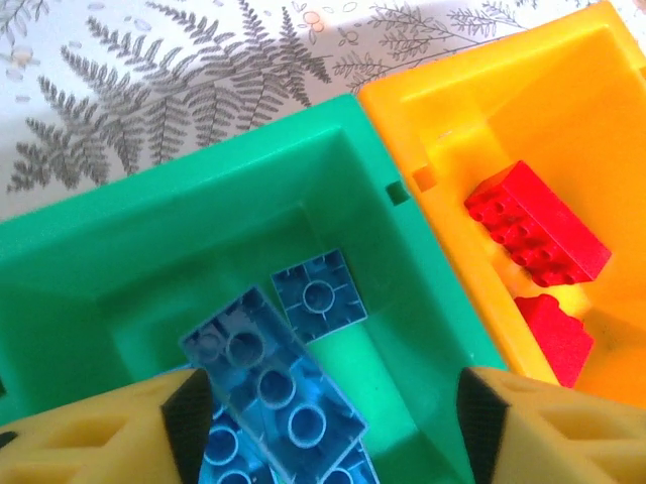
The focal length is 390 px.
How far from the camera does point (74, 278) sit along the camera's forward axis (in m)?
0.121

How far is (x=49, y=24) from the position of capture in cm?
18.2

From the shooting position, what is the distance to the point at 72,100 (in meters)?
0.178

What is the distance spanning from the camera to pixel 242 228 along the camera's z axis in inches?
6.67

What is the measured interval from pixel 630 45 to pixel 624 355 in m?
0.151

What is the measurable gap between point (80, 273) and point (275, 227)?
83mm

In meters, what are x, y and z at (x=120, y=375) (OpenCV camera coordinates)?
(-0.078, 0.051, 0.148)

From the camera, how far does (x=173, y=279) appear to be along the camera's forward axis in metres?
0.169

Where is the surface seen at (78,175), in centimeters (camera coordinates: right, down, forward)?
(-11.0, -3.0, 17.2)

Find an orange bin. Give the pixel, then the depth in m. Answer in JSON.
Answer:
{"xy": [565, 111], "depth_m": 0.180}

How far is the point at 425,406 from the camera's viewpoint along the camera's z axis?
15.9 centimetres

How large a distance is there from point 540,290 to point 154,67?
228 mm

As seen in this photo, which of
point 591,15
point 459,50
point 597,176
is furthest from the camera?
point 459,50

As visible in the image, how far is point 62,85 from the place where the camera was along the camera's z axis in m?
0.178

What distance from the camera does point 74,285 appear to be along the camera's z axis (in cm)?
12.7

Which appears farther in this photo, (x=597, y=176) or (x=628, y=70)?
(x=597, y=176)

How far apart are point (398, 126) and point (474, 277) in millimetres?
51

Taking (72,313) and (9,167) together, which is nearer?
(72,313)
